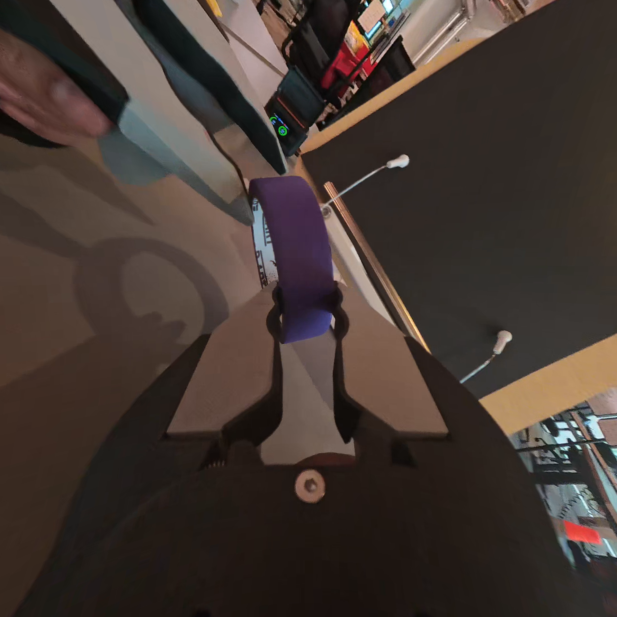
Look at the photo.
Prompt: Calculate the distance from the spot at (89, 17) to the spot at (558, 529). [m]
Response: around 2.016 meters

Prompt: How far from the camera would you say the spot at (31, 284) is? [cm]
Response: around 14.5 centimeters

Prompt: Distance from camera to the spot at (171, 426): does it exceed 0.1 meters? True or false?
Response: false

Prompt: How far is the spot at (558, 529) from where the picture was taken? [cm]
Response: around 120.6 centimeters

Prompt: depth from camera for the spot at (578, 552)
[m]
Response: around 1.787 meters

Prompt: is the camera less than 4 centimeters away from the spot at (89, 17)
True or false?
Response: false

